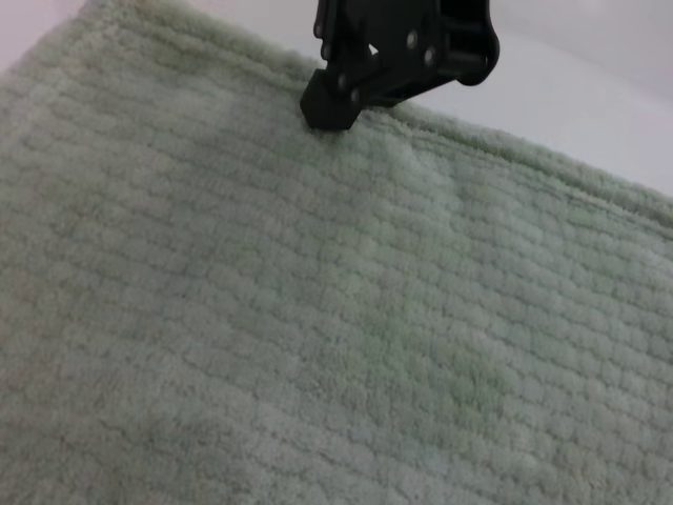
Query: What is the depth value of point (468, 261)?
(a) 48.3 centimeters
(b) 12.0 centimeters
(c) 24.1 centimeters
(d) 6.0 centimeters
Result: (c)
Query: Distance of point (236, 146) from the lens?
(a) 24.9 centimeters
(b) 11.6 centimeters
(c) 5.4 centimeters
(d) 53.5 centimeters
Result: (a)
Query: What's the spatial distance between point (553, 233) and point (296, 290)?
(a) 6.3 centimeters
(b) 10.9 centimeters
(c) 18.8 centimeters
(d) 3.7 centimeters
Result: (b)
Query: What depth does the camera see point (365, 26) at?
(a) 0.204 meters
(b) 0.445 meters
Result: (a)
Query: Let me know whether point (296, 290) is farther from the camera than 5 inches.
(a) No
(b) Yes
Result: (b)
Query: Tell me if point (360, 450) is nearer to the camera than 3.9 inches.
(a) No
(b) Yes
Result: (a)
